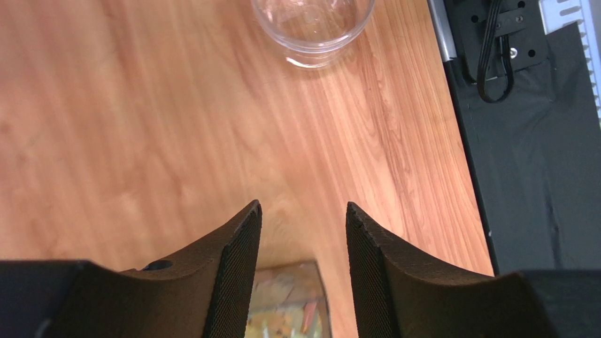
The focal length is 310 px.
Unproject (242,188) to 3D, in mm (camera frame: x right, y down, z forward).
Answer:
(-54, 14, 265)

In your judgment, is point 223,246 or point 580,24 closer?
point 223,246

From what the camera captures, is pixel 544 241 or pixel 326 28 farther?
pixel 544 241

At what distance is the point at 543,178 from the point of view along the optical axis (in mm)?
271

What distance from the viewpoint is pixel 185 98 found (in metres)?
0.256

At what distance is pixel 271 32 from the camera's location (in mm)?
253

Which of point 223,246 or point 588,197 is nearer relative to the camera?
point 223,246

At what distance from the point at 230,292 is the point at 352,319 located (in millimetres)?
227

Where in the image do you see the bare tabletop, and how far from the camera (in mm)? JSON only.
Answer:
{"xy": [105, 127], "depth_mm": 255}

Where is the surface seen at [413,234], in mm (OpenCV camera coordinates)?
(99, 56, 276)

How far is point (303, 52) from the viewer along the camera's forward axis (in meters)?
0.257

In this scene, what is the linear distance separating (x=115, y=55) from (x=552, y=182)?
0.395 meters

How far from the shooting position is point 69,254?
0.264m

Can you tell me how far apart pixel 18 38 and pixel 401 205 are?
1.142 feet

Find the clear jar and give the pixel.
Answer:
[313,24]

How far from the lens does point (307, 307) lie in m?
0.275

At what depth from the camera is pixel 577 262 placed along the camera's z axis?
280 millimetres

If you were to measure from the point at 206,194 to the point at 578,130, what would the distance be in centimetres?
33.2

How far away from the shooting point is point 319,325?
0.916 feet
